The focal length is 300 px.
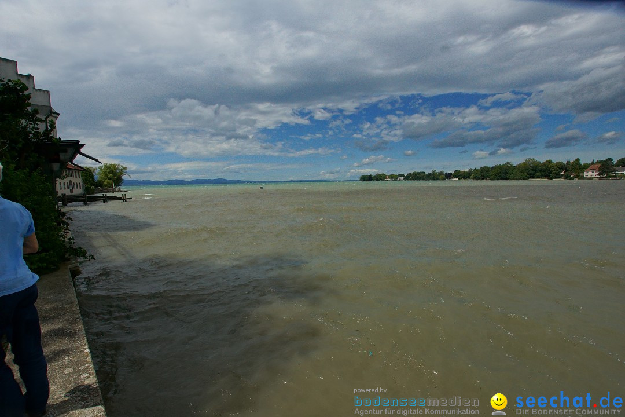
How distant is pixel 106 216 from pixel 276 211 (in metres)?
12.6

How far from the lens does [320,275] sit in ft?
22.0

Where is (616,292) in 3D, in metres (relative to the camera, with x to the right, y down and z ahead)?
(5.59, 1.54, 5.45)

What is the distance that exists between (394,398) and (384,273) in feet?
12.4

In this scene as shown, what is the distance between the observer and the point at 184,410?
289 centimetres

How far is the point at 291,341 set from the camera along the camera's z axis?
13.3ft

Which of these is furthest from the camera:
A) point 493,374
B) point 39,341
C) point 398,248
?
point 398,248

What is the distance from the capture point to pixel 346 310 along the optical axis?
4.91 meters

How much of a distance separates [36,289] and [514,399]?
4.40 meters

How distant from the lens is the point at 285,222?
592 inches

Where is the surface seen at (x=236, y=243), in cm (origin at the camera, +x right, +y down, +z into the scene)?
(-265, 122, 1031)

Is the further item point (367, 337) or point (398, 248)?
point (398, 248)

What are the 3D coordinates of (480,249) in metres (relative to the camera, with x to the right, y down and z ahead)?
(4.87, 1.20, 8.60)

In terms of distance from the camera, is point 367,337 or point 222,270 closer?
point 367,337

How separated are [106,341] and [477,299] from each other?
5883mm

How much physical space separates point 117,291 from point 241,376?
4.21 m

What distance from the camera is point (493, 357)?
11.8ft

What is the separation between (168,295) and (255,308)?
1.95 m

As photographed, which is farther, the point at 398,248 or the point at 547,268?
the point at 398,248

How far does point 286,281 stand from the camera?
21.1 ft

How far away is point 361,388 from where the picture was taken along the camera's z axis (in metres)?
3.16

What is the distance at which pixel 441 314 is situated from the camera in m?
4.68

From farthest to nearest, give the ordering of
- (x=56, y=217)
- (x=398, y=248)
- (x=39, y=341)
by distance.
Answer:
(x=398, y=248) > (x=56, y=217) > (x=39, y=341)
